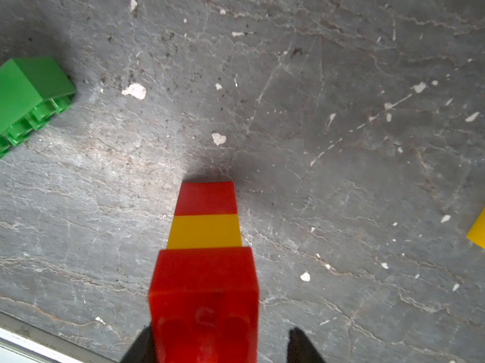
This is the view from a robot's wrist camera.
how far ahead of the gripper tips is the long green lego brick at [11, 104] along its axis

around 2.5 inches

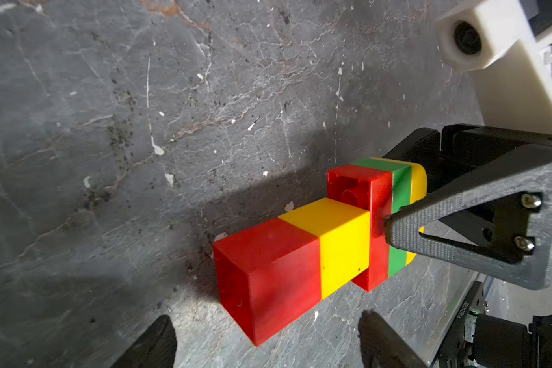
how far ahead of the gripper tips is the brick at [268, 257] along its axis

around 0.9 inches

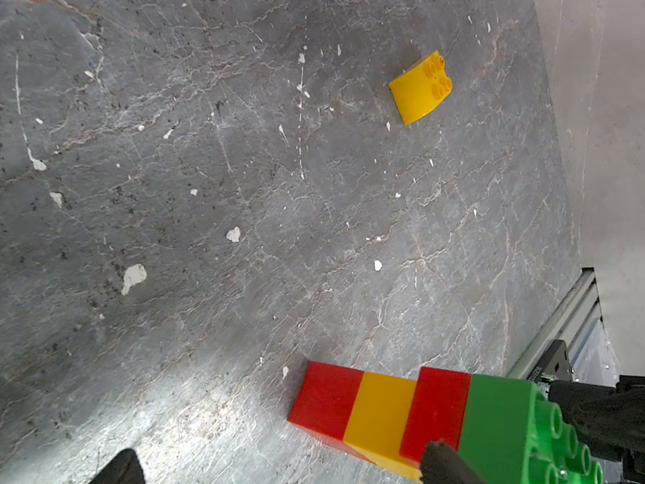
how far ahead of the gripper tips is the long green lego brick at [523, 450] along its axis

around 0.5 inches

